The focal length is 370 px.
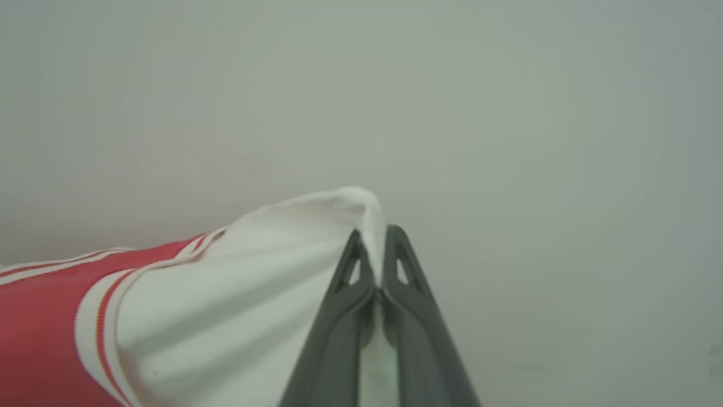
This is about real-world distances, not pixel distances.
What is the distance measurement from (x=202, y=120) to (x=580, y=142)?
27.2 cm

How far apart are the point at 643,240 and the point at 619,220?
0.032 m

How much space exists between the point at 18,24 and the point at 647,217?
0.481 m

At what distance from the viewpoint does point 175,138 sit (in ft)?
0.912

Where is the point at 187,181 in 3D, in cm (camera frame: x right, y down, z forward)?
(-13.6, -1.7, 29.2)

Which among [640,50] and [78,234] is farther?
[78,234]

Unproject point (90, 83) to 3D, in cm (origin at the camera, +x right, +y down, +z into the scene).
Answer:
(-19.4, -8.6, 26.5)

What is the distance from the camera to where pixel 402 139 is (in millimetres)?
266

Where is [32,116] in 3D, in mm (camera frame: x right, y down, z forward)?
(-250, -66, 278)

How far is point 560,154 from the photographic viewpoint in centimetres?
26.2

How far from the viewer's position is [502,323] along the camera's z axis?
0.332m

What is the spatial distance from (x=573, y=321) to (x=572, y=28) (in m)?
0.247

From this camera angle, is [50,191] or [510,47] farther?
[50,191]

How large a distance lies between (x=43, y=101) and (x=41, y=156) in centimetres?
4.7

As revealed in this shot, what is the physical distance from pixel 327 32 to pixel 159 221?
0.205m

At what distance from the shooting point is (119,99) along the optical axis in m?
0.268

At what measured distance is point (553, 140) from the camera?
0.258 metres

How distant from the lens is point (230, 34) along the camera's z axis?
0.244 metres

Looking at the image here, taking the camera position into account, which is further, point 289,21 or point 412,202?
point 412,202

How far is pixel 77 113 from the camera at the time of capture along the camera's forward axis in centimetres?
27.5

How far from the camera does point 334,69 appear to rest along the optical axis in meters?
0.249
